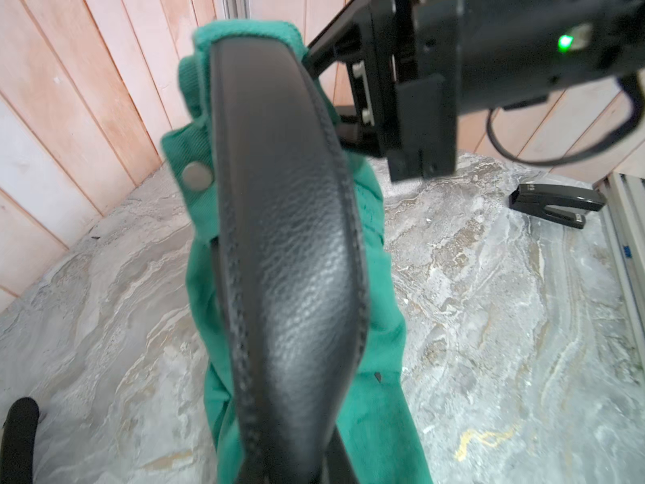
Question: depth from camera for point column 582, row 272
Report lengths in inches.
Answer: 16.0

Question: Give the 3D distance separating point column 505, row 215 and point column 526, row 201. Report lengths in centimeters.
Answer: 3.3

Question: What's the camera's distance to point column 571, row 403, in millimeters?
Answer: 307

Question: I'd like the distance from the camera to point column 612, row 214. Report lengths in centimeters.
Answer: 47.3

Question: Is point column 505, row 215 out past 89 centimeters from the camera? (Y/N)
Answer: N

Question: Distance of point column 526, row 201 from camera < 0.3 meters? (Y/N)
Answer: N

